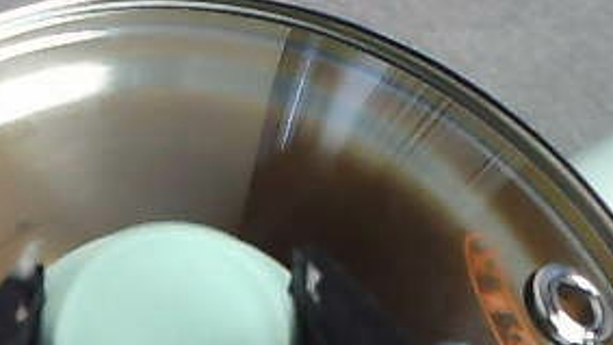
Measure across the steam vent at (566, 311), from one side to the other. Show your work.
True size ≈ 1.1 cm
Edges: (545, 333), (593, 285)
Apparent size = √((593 − 545)² + (333 − 285)²) = 68 px
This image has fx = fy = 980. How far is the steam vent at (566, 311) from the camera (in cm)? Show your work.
Distance from the camera = focal length × true size / apparent size = 980 × 1.1 / 68 = 15.9 cm
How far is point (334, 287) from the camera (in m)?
0.11
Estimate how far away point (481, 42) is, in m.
0.38
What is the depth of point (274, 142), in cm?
17.4
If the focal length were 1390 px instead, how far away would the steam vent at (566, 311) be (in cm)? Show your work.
Distance from the camera = focal length × true size / apparent size = 1390 × 1.1 / 68 = 22.5 cm
